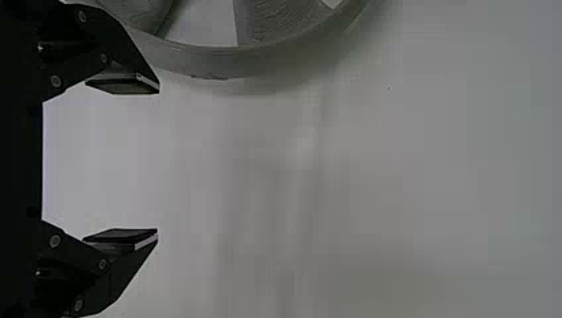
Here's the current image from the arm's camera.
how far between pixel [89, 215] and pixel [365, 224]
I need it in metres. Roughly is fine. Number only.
0.24

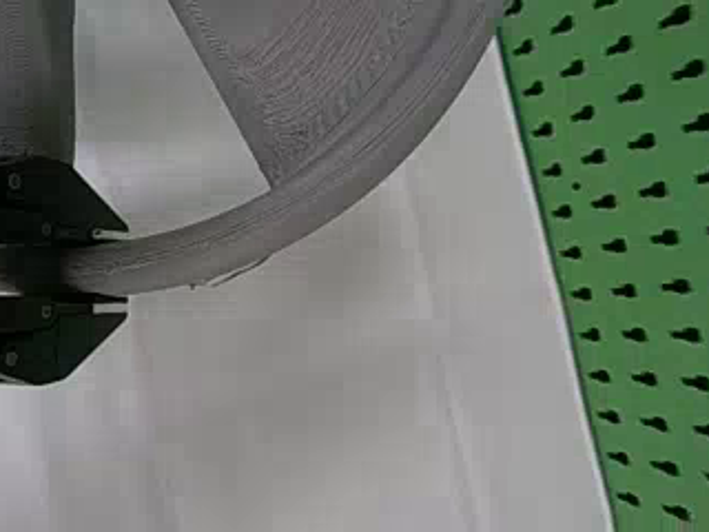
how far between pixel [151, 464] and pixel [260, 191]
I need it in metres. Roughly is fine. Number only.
0.23

